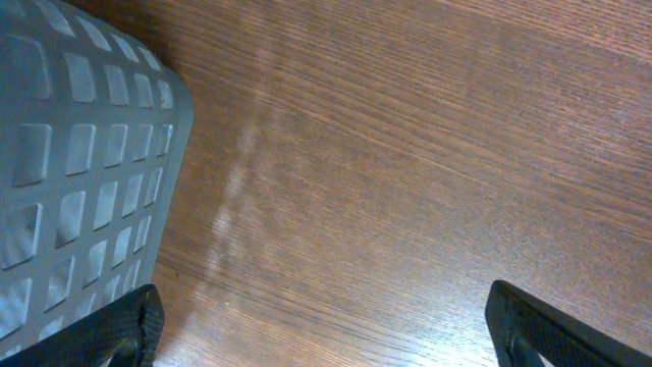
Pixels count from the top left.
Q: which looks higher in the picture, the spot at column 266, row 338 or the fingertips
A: The fingertips.
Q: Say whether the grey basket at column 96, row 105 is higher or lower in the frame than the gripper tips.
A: Higher.
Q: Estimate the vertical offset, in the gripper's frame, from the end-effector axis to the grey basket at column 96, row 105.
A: 0.038 metres up.
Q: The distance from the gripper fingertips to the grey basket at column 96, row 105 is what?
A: 0.140 metres.
